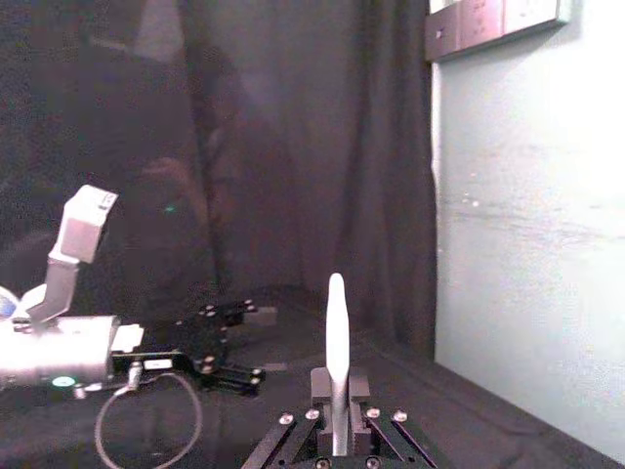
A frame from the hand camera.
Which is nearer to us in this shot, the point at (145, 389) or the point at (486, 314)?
The point at (145, 389).
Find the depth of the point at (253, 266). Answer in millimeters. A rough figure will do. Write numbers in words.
Eight hundred eighty-one millimetres.
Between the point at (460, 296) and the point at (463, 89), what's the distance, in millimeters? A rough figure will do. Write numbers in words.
Four hundred forty-seven millimetres.
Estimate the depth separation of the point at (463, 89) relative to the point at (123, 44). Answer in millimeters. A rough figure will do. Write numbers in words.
One hundred six millimetres.
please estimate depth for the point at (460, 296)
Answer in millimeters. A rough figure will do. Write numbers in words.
Eight hundred sixty-seven millimetres.
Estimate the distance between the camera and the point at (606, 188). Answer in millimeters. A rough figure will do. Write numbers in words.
Five hundred ninety-four millimetres.
